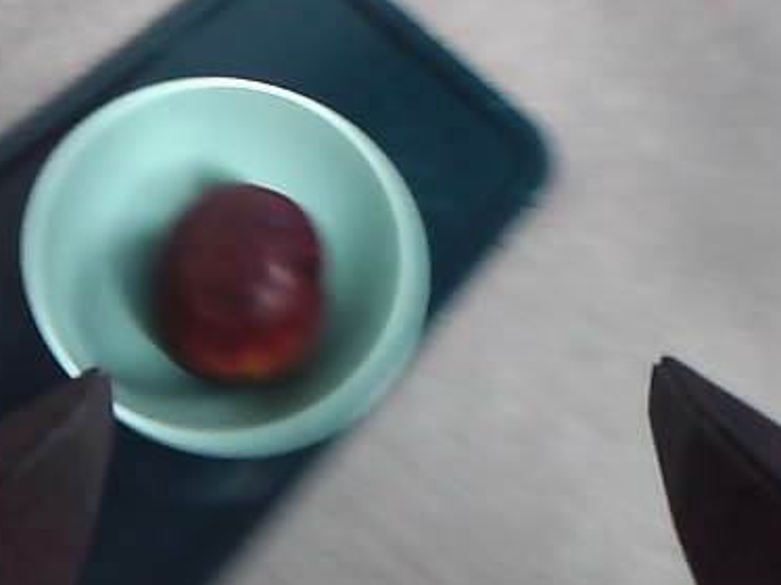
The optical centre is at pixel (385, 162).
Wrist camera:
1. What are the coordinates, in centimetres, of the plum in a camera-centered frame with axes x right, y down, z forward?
(-4.8, 4.2, 30.6)
